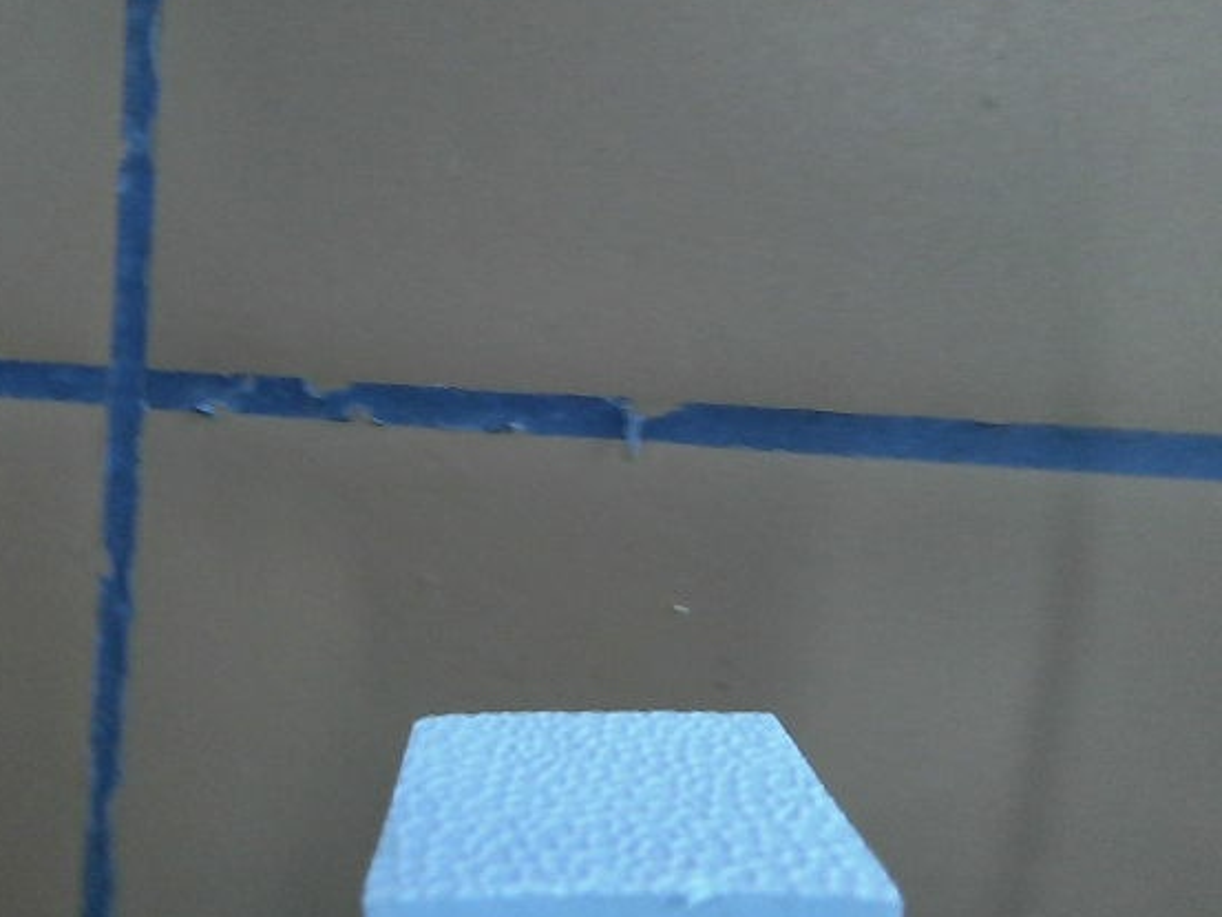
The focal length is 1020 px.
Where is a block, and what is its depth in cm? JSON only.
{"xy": [546, 834], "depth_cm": 10.2}
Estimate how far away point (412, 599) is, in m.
0.246
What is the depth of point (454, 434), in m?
0.245
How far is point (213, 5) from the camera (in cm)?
25.5
